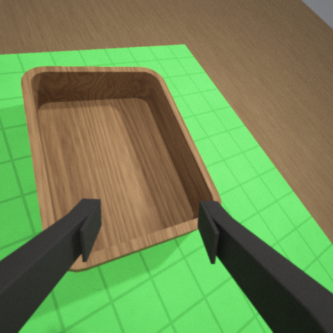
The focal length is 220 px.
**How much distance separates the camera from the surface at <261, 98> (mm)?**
2022 millimetres

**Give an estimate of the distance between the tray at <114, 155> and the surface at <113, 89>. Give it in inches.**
3.3 inches

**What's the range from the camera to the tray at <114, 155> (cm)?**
23.1 centimetres

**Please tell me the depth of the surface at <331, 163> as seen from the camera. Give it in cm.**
190.9 centimetres

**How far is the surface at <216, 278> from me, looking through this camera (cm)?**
21.2 centimetres

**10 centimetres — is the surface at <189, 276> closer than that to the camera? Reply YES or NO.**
NO

